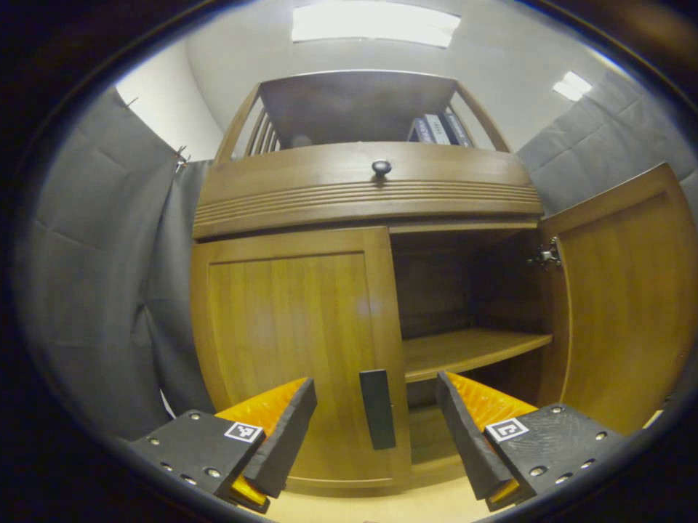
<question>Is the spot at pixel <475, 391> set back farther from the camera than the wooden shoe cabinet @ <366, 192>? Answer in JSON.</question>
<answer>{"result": false}</answer>
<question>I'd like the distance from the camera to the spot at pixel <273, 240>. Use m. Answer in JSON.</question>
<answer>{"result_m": 0.223}</answer>
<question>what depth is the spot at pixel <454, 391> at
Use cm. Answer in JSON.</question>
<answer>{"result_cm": 9.8}</answer>
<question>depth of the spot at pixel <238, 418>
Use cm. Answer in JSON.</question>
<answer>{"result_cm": 7.3}</answer>
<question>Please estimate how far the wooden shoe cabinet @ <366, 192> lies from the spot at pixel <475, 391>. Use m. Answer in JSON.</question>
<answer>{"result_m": 0.220}</answer>
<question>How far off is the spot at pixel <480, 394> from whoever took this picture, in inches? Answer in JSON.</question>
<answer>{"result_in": 3.5}</answer>
